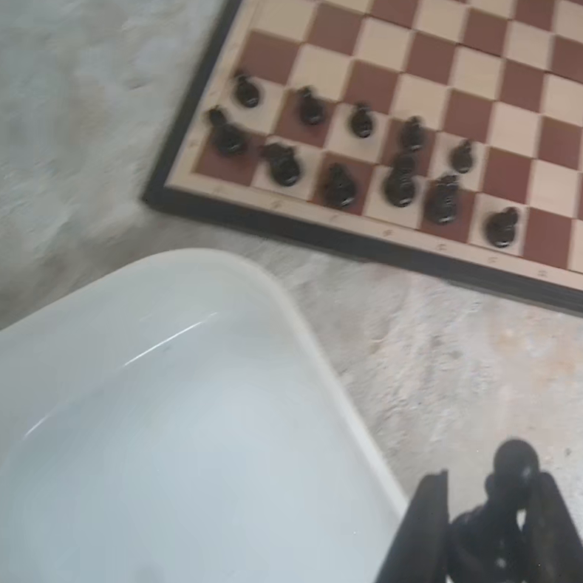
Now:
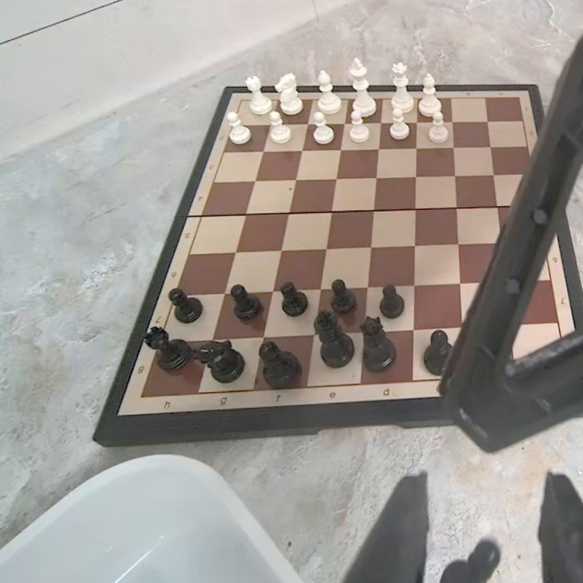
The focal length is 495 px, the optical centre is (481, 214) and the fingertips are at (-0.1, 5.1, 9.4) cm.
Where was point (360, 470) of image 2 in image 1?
[400, 310]
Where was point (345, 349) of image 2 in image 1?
[407, 190]
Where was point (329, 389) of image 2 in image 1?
[385, 225]
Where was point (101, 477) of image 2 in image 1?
[162, 254]
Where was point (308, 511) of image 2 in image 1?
[345, 332]
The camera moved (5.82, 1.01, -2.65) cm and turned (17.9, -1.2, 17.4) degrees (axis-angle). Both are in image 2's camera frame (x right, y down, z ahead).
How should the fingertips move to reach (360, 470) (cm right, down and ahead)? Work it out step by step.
In image 1: (400, 310)
Lens distortion: small
Corrected for the turn = (400, 310) rotated by (-17.9, 1.2, -17.4) degrees = (463, 506)
Disparity in x = 463 − 360 = 103 px
Pixels from centre = 463 − 481 = -18 px
Depth = (focal length × move right − pixels from centre × move ahead) / disparity = (495 × 5.82 − (-18) × (-2.65)) / 103 = (2880.9 − 47.7) / 103 = 2833.2 / 103 = 27.5 cm
Right of the camera ≈ -6.7 cm
Down from the camera ≈ 13.2 cm
Offset = (right, down, depth) − fingertips = (-6.7, 13.2, 27.5) − (-0.1, 5.1, 9.4) = (-6.6, 8.1, 18.1) cm
If I closed now, would that point be between the fingertips? no
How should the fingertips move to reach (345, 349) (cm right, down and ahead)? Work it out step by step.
In image 1: (407, 190)
Lens distortion: small
Corrected for the turn = (407, 190) rotated by (-17.9, 1.2, -17.4) degrees = (435, 368)
Disparity in x = 435 − 345 = 90 px
Pixels from centre = 435 − 481 = -46 px
Depth = (focal length × move right − pixels from centre × move ahead) / disparity = (495 × 5.82 − (-46) × (-2.65)) / 90 = (2880.9 − 121.9) / 90 = 2759 / 90 = 30.7 cm
Right of the camera ≈ -8.4 cm
Down from the camera ≈ 7.7 cm
Offset = (right, down, depth) − fingertips = (-8.4, 7.7, 30.7) − (-0.1, 5.1, 9.4) = (-8.3, 2.6, 21.3) cm
If I closed now, would that point be between the fingertips? no
